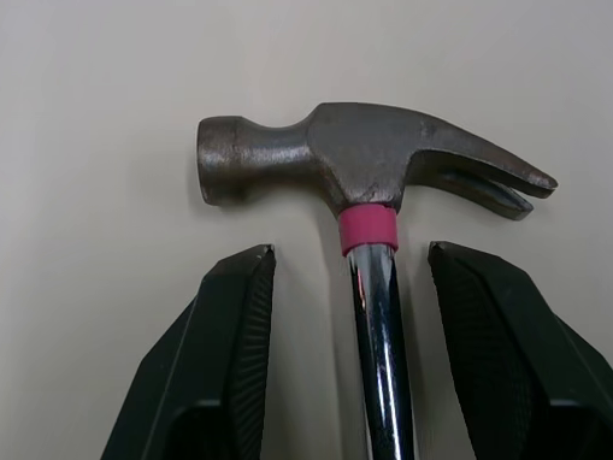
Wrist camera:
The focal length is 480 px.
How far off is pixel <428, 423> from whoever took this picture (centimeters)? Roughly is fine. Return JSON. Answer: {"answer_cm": 9}
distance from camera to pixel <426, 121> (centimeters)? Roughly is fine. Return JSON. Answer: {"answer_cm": 10}
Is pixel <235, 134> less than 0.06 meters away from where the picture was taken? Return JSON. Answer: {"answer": false}
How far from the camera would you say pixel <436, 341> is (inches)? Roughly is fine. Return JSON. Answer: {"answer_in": 4}
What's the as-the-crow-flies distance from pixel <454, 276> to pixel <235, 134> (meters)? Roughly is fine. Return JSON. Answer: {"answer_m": 0.06}
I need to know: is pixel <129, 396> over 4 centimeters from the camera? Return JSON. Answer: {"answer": true}
